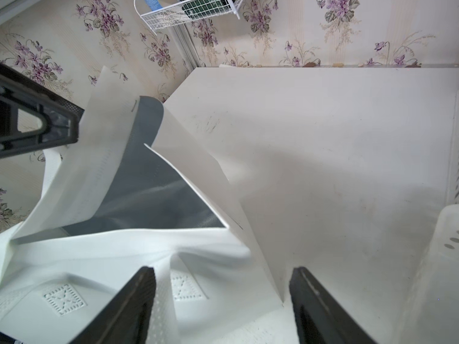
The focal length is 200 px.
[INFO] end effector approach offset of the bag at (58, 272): 4.3cm
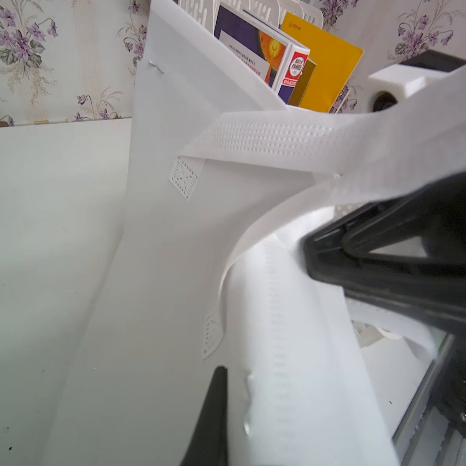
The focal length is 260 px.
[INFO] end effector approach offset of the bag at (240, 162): 5.0cm
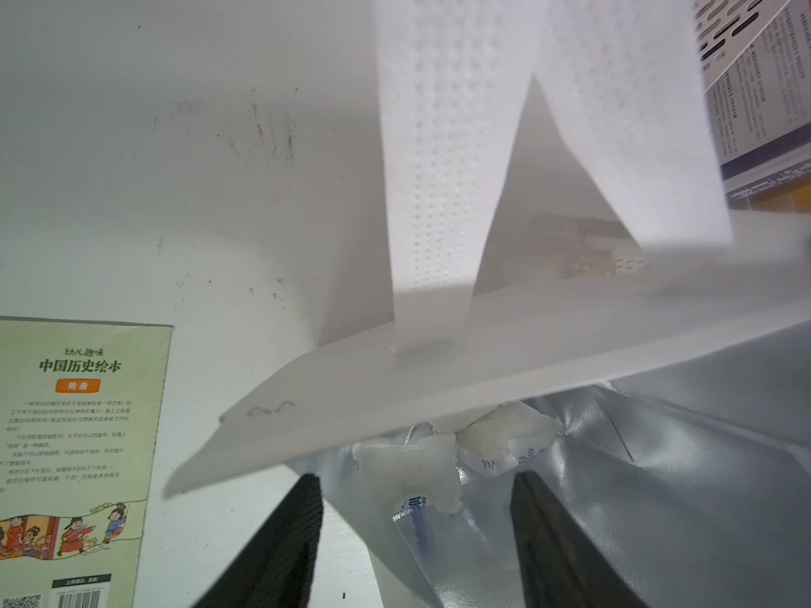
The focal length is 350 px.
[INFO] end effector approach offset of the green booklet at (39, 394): 15.5cm
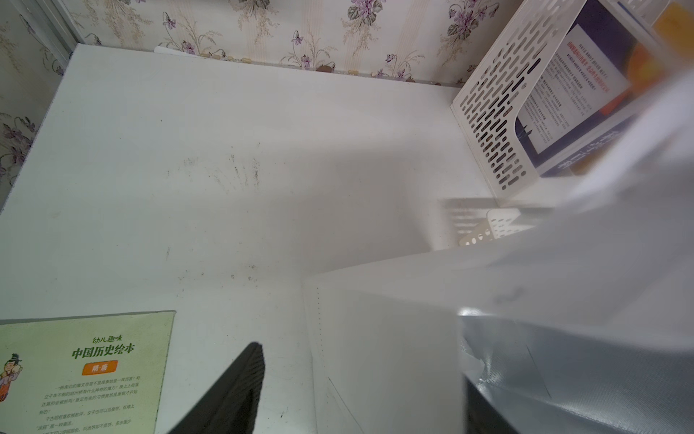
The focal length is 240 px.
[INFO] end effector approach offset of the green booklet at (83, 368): 9.5cm
